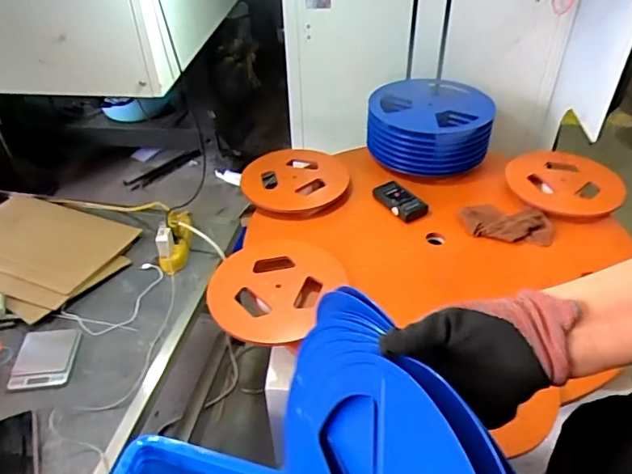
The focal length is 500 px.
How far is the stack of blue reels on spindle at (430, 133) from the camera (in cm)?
137.1
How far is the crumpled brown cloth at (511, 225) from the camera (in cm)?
116.6
